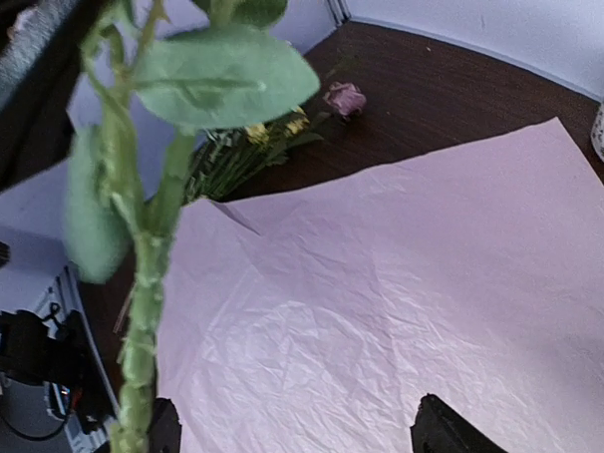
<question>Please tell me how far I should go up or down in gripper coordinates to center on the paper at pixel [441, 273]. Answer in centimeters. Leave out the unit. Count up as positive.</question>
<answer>-6.0</answer>
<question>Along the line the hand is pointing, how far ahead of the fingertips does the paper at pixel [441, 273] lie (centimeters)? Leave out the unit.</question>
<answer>18.9</answer>
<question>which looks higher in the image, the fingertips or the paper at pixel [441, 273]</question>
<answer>the paper at pixel [441, 273]</answer>
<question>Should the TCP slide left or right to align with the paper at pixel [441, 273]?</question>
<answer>right</answer>
